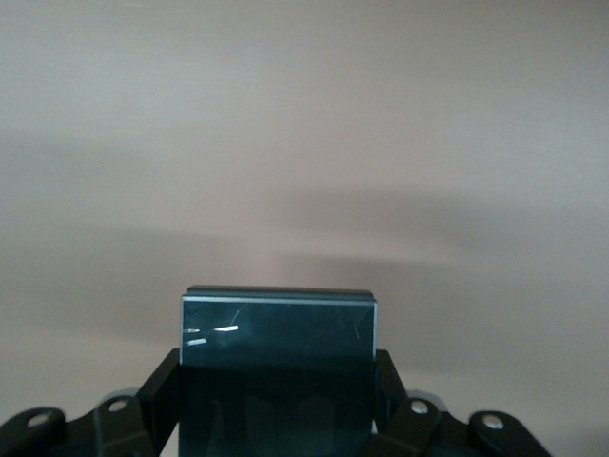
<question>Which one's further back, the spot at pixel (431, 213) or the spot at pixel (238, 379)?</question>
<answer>the spot at pixel (431, 213)</answer>
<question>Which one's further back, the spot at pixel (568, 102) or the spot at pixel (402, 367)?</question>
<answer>the spot at pixel (402, 367)</answer>
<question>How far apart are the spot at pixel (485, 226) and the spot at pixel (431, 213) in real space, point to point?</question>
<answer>4.2 centimeters</answer>
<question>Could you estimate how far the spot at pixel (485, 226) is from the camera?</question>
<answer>27.0 centimeters</answer>
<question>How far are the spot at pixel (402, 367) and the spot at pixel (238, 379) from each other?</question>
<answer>19.8 centimeters</answer>
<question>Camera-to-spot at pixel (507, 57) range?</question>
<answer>24.4 centimeters</answer>
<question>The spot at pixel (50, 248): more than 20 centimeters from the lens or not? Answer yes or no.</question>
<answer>yes</answer>
